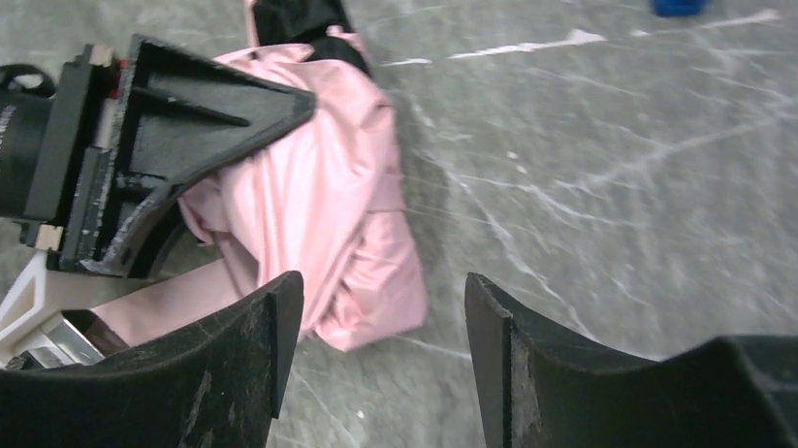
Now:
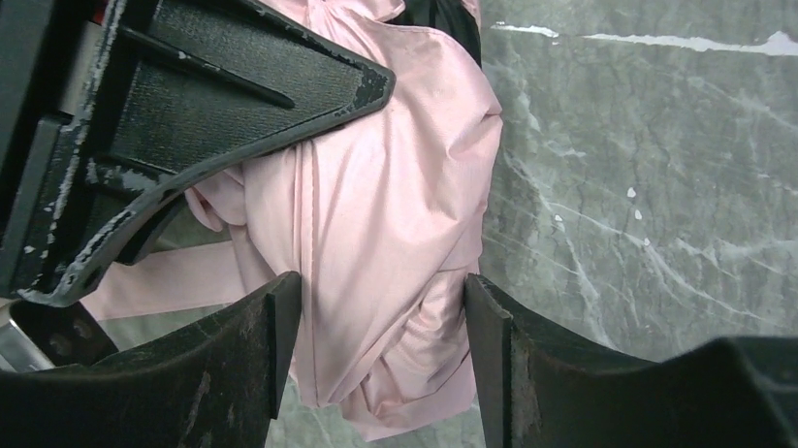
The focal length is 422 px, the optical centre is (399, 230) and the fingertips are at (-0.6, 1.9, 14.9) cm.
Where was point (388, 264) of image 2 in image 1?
[332, 210]
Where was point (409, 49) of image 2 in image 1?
[321, 76]
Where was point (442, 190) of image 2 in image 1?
[358, 152]
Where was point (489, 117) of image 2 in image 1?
[383, 107]
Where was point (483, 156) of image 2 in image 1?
[384, 129]
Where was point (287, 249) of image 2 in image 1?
[256, 220]
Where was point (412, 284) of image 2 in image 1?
[351, 221]
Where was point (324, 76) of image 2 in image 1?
[267, 102]
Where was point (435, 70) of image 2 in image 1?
[340, 83]
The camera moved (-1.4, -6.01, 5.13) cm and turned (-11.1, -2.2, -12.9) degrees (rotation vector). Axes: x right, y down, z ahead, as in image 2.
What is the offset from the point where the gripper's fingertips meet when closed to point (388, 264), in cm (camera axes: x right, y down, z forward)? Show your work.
Same point in image 1: (332, 210)
Lens distortion: small
Without the rotation = (332, 210) rotated by (11.1, 2.2, 12.9) degrees = (362, 114)
Shift in y = 114 - 264 = -150 px
Pixels from centre = 114 - 230 = -116 px
Depth = (focal length · move down - pixels from centre · move ahead) / shift = (422 · (-6.01) - (-116) · 5.13) / (-150) = (-2536.22 - (-595.08)) / (-150) = -1941.14 / (-150) = 12.9 cm
Right of the camera = (x - centre x) · depth / focal length = (388 - 399) · 12.9 / 422 = -0.3 cm
Down from the camera = (y - centre y) · depth / focal length = (264 - 230) · 12.9 / 422 = 1.0 cm
From the fingertips = (right, down, depth) - fingertips = (-0.3, 1.0, 12.9) - (-0.6, 1.9, 14.9) = (0.3, -0.9, -2.0) cm
If I closed now, would that point be between the fingertips? no
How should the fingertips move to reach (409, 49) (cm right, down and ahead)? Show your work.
Same point in image 1: (321, 76)
Lens distortion: small
Without the rotation = (321, 76) rotated by (11.1, 2.2, 12.9) degrees = (380, -37)
Shift in y = -37 - 49 = -86 px
Pixels from centre = -37 - 230 = -267 px
Depth = (focal length · move down - pixels from centre · move ahead) / shift = (422 · (-6.01) - (-267) · 5.13) / (-86) = (-2536.22 - (-1369.71)) / (-86) = -1166.51 / (-86) = 13.6 cm
Right of the camera = (x - centre x) · depth / focal length = (409 - 399) · 13.6 / 422 = 0.3 cm
Down from the camera = (y - centre y) · depth / focal length = (49 - 230) · 13.6 / 422 = -5.8 cm
From the fingertips = (right, down, depth) - fingertips = (0.3, -5.8, 13.6) - (-0.6, 1.9, 14.9) = (0.9, -7.7, -1.3) cm
If I closed now, would that point be between the fingertips? no
